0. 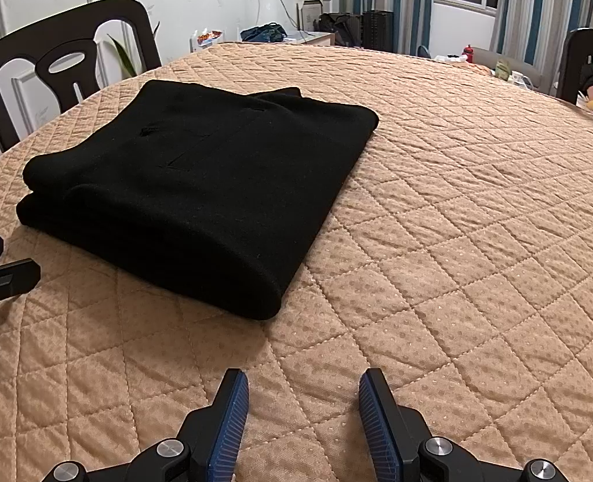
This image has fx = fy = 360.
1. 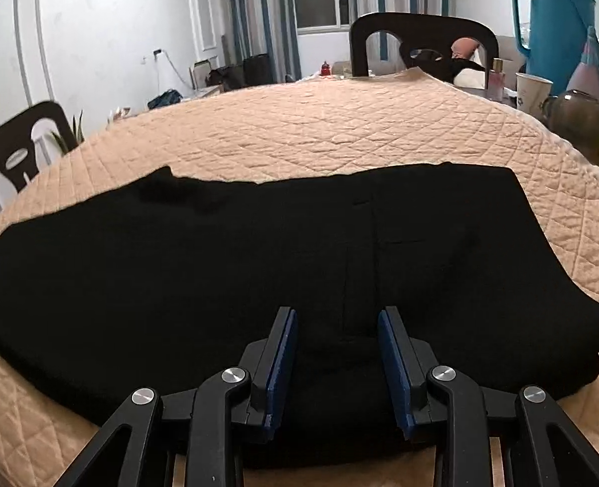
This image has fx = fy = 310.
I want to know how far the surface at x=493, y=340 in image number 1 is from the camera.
4.0 in

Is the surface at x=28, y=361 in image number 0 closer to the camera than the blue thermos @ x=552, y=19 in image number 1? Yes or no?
Yes

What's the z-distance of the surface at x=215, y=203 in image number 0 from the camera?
6.5 in

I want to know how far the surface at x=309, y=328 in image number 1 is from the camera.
4.9 in

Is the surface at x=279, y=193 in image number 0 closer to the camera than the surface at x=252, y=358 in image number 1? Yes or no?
No

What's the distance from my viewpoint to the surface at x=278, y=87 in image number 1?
25.1 in

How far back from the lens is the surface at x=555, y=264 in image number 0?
6.6 in

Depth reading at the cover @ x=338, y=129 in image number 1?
14.2 in

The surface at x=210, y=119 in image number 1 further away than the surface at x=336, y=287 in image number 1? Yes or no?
Yes

